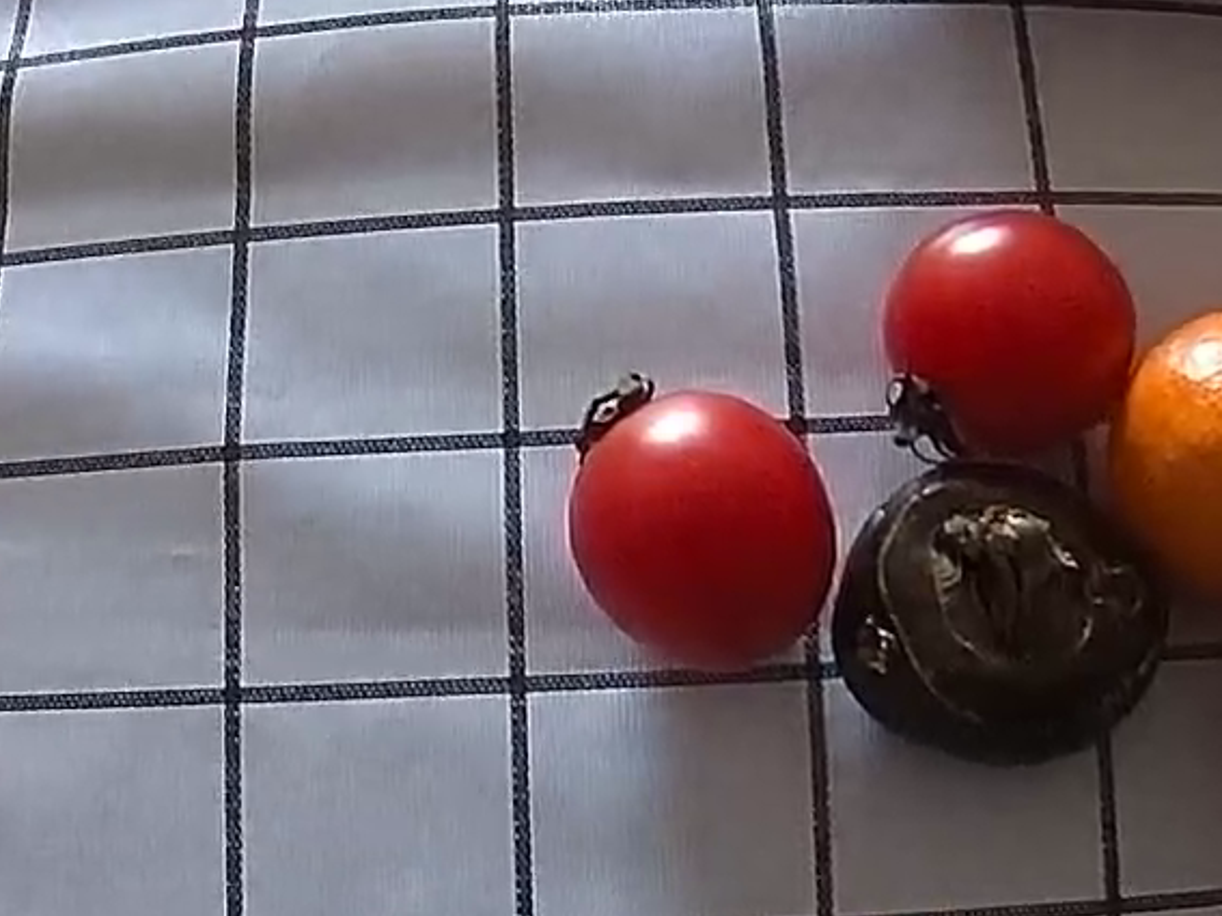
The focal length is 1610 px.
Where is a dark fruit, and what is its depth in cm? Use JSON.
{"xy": [992, 626], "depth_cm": 20.1}
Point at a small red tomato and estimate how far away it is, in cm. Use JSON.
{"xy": [705, 548], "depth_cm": 20.1}
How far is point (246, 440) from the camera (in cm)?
23.3
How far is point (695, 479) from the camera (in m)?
0.201
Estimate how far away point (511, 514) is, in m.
0.230
